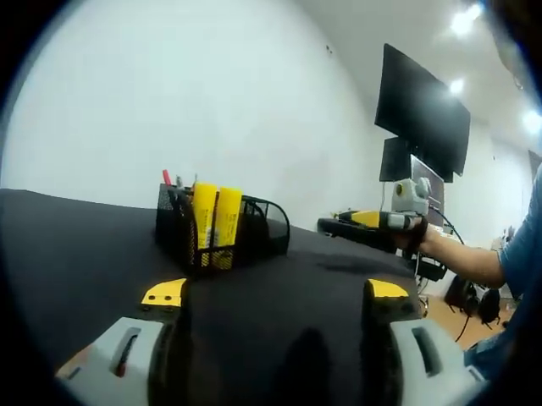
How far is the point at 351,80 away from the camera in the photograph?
1.43 metres

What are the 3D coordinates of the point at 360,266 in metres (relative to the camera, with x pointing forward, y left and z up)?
(0.343, -0.188, -0.138)

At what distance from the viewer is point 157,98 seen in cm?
41.4

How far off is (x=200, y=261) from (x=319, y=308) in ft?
0.49

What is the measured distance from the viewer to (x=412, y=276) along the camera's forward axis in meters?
0.29

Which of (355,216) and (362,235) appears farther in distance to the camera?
(362,235)

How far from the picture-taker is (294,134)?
96.1cm

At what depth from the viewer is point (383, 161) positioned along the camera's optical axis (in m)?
1.16

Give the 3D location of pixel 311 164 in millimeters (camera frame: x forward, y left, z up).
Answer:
(1130, -240, 256)

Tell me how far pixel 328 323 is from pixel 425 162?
714 millimetres

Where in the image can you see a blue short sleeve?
(518, 254)

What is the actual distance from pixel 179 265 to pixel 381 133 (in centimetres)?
277.6

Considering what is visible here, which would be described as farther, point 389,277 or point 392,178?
point 392,178

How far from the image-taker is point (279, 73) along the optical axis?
2.570 feet

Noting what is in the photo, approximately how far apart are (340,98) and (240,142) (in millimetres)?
1124

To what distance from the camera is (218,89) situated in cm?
57.6

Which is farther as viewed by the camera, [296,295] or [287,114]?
[287,114]

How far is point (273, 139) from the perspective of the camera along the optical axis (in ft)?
2.83
